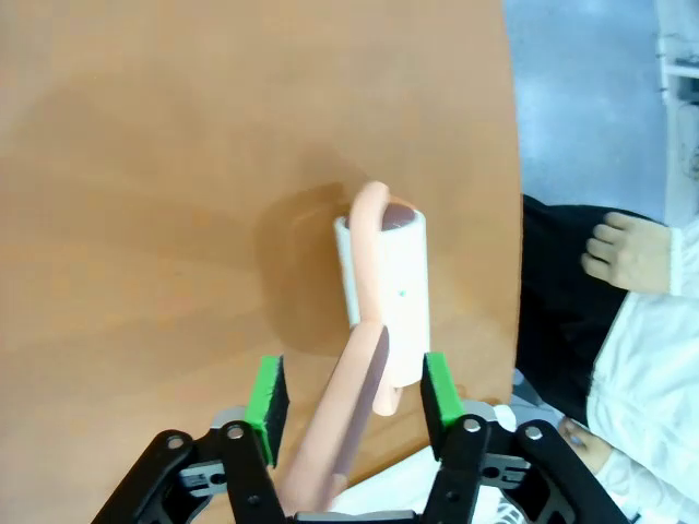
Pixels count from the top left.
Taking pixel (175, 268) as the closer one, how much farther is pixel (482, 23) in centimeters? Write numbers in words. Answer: three centimetres
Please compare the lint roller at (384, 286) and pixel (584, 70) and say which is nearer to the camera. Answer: the lint roller at (384, 286)
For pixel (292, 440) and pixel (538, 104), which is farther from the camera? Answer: pixel (538, 104)
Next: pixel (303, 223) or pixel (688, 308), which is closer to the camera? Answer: pixel (303, 223)
